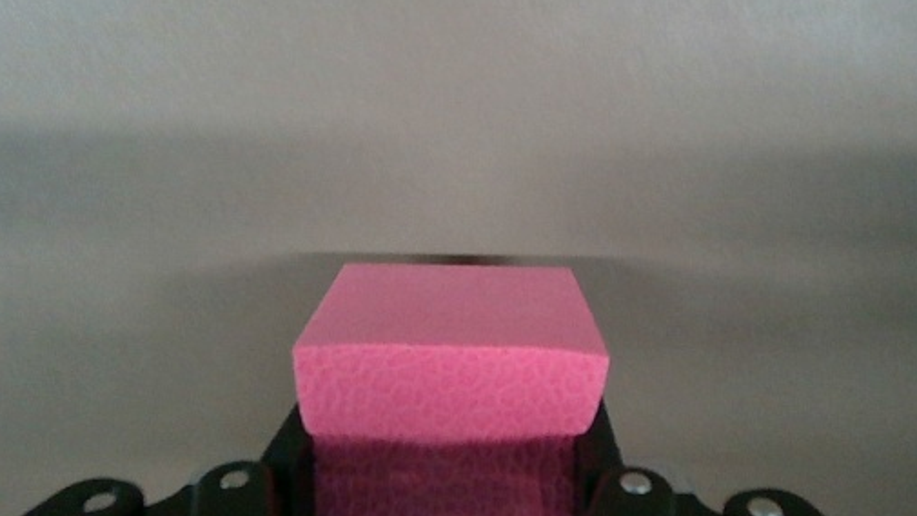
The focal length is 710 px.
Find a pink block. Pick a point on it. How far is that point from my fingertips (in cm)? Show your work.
Where the fingertips would meet: pixel (453, 441), depth: about 16.4 cm
Pink block: pixel (453, 380), depth: about 13.0 cm
Ahead = object depth - fingertip depth = 13.0 - 16.4 = -3.4 cm
Right of the fingertips: about 0.2 cm
Down from the fingertips: about -2.4 cm
Straight-line distance = sqrt(ahead^2 + right^2 + down^2) = sqrt((-3.4)^2 + 0.2^2 + (-2.4)^2) = 4.2 cm
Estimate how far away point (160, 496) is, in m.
0.225
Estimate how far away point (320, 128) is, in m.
0.209
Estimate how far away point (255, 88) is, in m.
0.206
